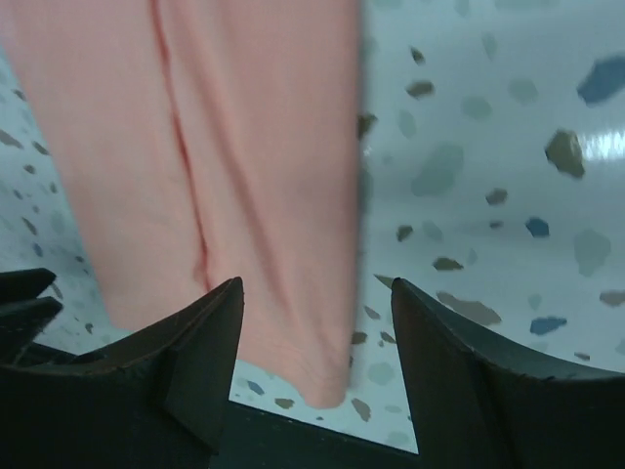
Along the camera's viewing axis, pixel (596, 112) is 13.0 cm out.
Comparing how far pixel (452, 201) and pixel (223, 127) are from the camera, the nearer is pixel (452, 201).
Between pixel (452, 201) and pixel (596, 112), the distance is 5.9 cm.
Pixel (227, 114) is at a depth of 19.1 cm.
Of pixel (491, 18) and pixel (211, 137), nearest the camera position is pixel (491, 18).
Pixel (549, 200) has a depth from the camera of 14.9 cm.
